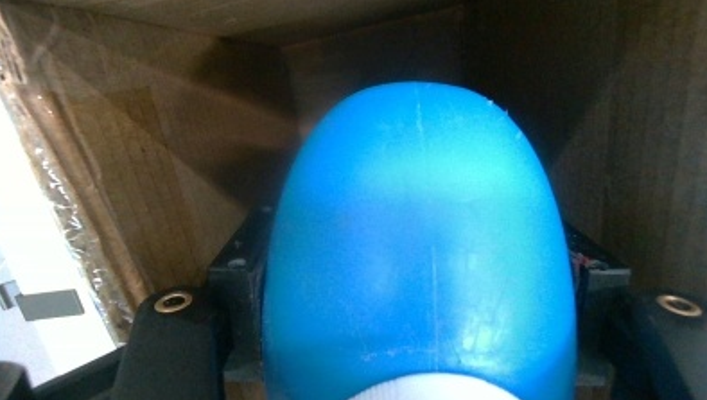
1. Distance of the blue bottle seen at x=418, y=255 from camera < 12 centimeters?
yes
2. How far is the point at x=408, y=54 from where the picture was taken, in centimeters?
Its depth is about 20.2 centimeters.
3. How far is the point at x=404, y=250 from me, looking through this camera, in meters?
Estimated at 0.064 meters.
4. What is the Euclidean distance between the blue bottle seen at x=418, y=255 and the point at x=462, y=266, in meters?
About 0.007 meters.
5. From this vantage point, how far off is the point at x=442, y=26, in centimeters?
The point at x=442, y=26 sits about 19.6 centimeters away.
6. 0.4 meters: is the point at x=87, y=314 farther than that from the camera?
no
